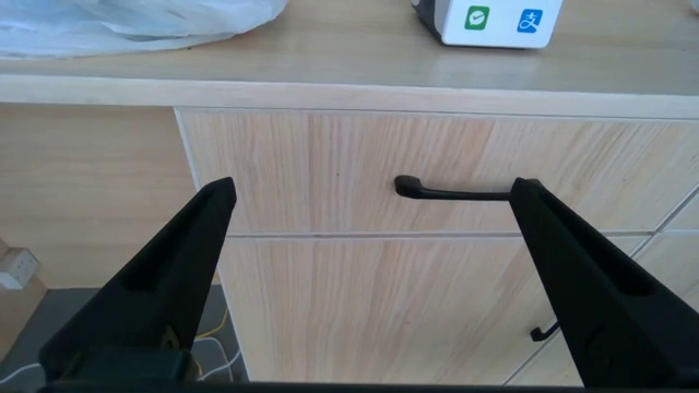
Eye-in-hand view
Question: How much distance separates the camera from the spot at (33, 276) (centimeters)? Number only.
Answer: 108.9

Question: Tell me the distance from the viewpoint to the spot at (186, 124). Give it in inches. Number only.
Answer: 9.5

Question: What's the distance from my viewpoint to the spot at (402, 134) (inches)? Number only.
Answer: 10.2

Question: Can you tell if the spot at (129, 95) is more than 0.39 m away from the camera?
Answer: No.

